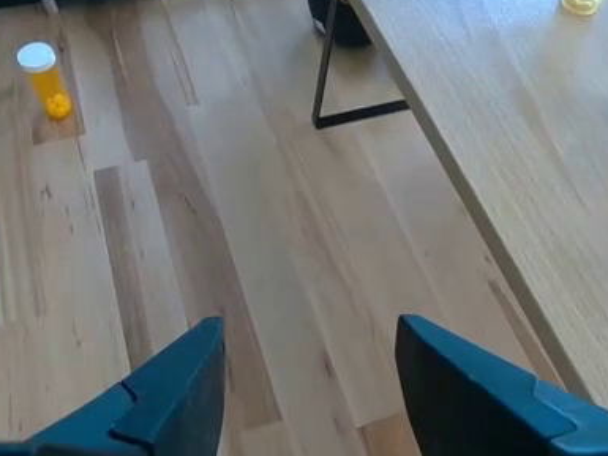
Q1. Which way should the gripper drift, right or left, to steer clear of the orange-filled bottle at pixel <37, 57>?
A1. right

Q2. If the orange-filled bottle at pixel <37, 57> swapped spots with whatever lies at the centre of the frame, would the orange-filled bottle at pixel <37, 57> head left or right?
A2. right

